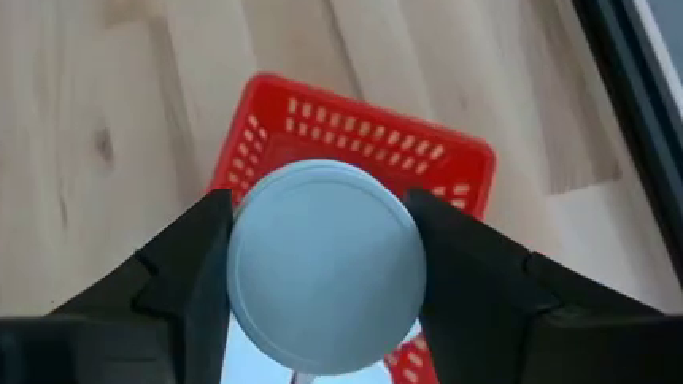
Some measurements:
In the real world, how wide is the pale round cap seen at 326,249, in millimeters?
34 millimeters
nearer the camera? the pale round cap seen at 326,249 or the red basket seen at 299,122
The pale round cap
